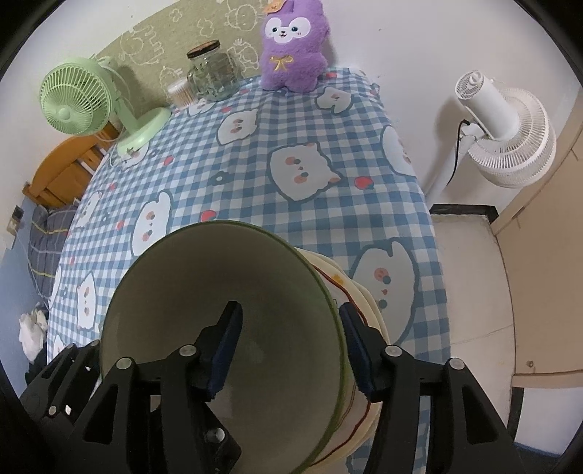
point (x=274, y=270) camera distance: 0.096 metres.
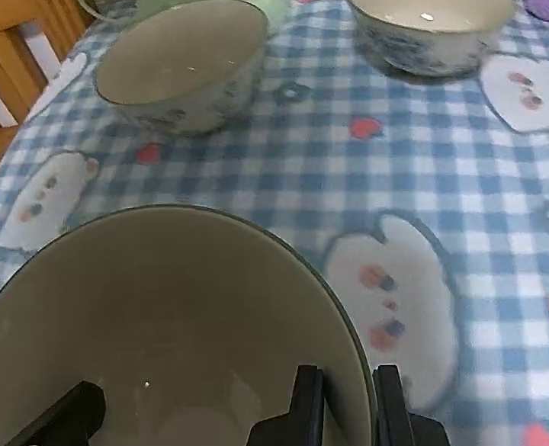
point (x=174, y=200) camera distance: 0.317 metres.
